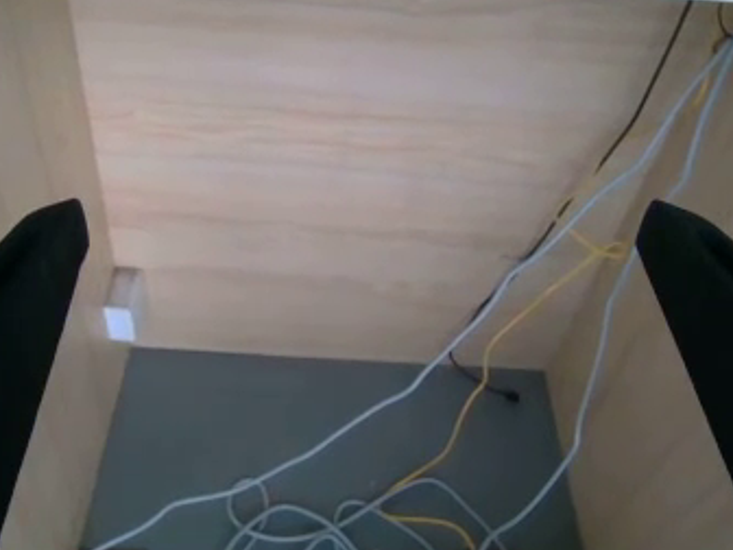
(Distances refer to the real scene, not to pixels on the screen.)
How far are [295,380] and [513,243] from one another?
447 mm

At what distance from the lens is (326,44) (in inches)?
33.96

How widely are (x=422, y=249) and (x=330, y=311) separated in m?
0.20

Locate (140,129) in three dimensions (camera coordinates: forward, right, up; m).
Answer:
(0.930, -0.291, 0.187)

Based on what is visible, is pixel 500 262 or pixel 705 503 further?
pixel 500 262

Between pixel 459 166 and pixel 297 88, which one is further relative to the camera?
pixel 459 166

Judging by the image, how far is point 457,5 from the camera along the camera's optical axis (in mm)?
838

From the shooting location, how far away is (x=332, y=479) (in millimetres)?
1184

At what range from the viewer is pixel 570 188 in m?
1.04

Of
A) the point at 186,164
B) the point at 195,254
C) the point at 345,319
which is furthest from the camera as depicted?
the point at 345,319

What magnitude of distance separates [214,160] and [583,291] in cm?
61.8

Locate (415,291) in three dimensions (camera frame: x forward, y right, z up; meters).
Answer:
(1.196, 0.081, -0.029)

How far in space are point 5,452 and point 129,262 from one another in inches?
41.81

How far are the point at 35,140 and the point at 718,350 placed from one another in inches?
28.88

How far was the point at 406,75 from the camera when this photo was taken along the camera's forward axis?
0.90 m

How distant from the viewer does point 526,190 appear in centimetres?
104.4

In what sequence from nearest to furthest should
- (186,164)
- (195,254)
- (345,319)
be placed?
(186,164) → (195,254) → (345,319)

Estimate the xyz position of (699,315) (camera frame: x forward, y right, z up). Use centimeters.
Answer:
(11.5, 5.1, -0.6)

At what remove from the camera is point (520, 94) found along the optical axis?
0.93 m

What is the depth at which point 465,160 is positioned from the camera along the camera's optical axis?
1.00m

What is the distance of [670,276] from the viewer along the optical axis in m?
0.12

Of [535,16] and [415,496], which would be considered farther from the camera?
[415,496]

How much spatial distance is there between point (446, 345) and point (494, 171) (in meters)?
0.39
